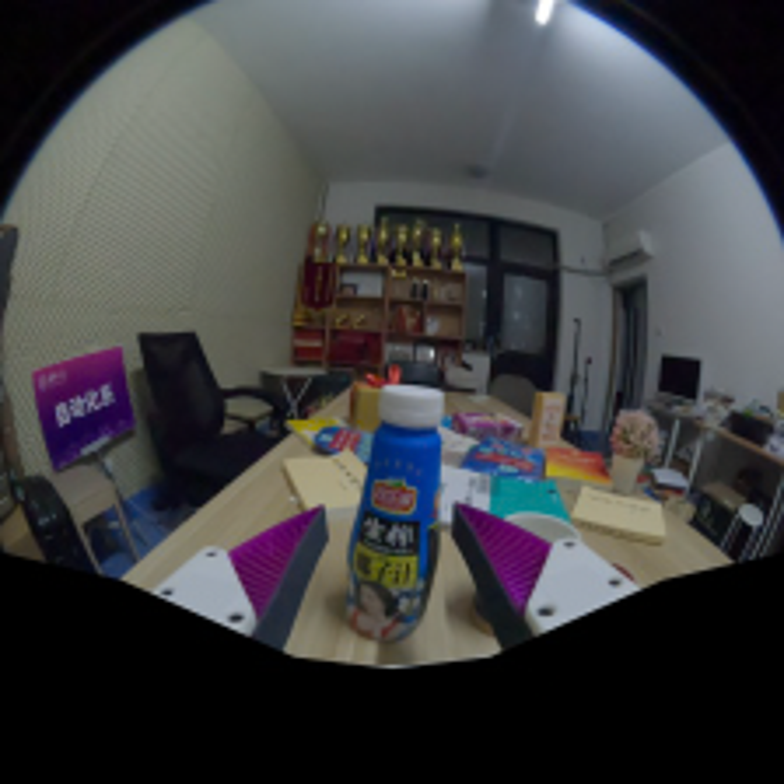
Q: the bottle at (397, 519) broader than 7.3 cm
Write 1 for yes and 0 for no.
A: 0
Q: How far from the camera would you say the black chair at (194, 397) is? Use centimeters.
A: 126 cm
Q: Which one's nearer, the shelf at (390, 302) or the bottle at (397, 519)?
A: the bottle
